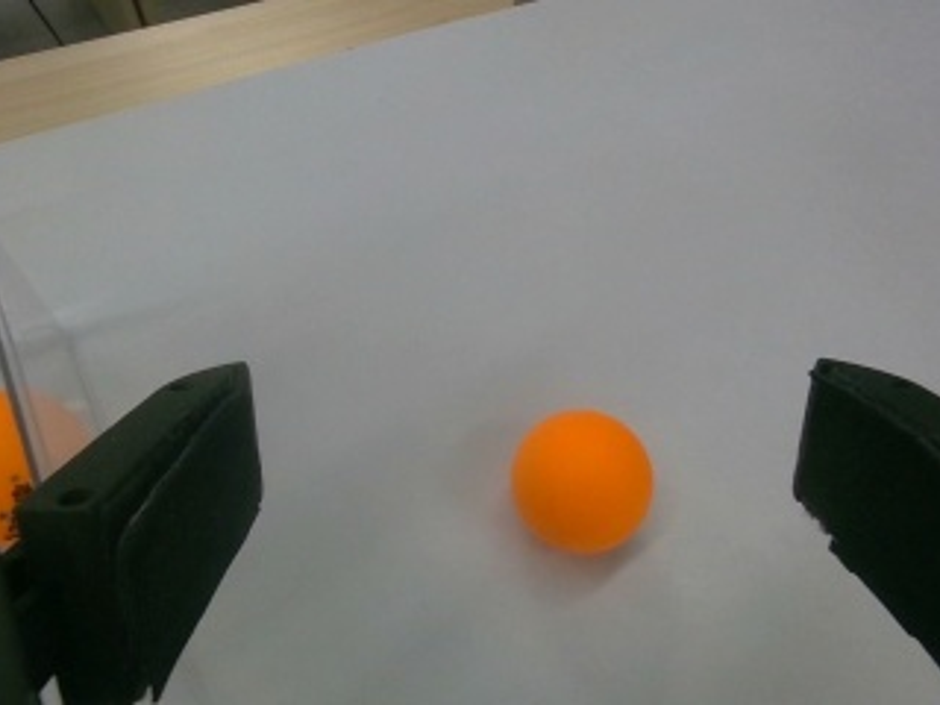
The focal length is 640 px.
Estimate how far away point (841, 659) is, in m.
0.18
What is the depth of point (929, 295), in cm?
26.4
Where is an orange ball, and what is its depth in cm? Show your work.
Pixel: (583, 474)
Edges: (512, 483), (653, 483)
Size in pixels = 653 - 512 = 141 px
True size ~ 3.8 cm
Depth = focal length * true size / size in pixels = 640 * 3.8 / 141 = 17.2 cm
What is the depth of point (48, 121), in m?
0.31
